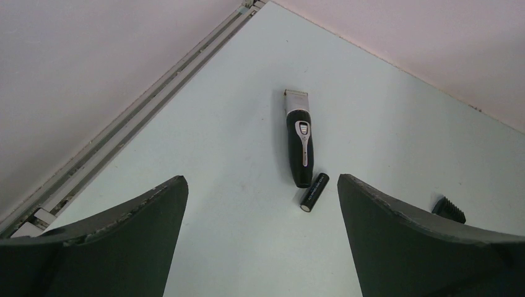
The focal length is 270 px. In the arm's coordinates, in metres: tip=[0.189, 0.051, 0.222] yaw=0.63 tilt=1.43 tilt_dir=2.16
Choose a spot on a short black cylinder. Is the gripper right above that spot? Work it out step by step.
Short black cylinder: pixel (312, 195)
Where the gripper would land: (223, 254)
Offset right in the picture ≈ 0.121 m
Offset up in the picture ≈ 0.085 m
Picture right, in the arm's axes = (cos(yaw), sin(yaw)) = (cos(0.63), sin(0.63)) = (0.808, 0.589)
Picture up, in the arm's axes = (-sin(yaw), cos(yaw)) = (-0.589, 0.808)
Move = offset right * picture right + offset up * picture up = 0.121 * (0.808, 0.589) + 0.085 * (-0.589, 0.808) = (0.048, 0.140) m
New position = tip + move = (0.189, 0.051) + (0.048, 0.140) = (0.237, 0.191) m
Distance to move = sqrt(0.048^2 + 0.140^2) = 0.148 m
Lined up (within 0.02 m)? 0.148 >= 0.02, so no
